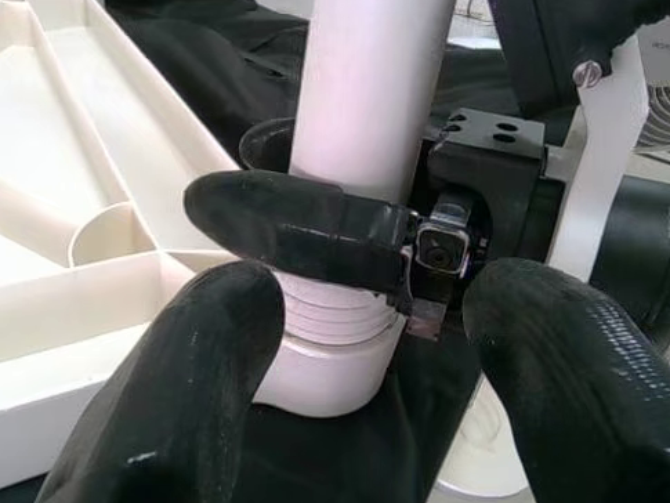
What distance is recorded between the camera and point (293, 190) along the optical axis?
0.141 metres

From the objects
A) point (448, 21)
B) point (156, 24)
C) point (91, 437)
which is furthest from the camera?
point (156, 24)

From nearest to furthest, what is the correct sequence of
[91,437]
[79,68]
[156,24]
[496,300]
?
1. [91,437]
2. [496,300]
3. [79,68]
4. [156,24]

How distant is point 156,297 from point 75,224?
58 mm

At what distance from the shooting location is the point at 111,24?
1.203 feet

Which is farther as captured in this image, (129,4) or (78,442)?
(129,4)

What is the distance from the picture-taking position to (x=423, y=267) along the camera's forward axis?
0.136 m

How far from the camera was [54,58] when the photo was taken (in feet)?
1.092

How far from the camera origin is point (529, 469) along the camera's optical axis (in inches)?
2.97

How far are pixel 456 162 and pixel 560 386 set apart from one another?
3.14 inches

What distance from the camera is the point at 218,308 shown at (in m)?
0.079

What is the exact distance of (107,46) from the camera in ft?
1.225

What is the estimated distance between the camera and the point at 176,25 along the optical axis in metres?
0.457

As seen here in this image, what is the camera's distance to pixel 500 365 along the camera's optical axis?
0.085 m

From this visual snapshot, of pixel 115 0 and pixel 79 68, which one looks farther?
pixel 115 0

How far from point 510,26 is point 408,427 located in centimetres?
13.8

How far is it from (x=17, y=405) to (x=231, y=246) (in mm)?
68

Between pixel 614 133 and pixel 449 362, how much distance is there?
132 millimetres

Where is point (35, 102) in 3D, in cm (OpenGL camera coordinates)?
(-17.0, 8.4, -31.5)

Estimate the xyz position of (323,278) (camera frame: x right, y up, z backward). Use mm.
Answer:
(-3, -7, -139)

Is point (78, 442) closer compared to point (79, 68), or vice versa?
point (78, 442)

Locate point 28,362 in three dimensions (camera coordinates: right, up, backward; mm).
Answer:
(-92, -33, -166)

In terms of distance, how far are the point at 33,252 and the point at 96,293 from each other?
0.182 ft
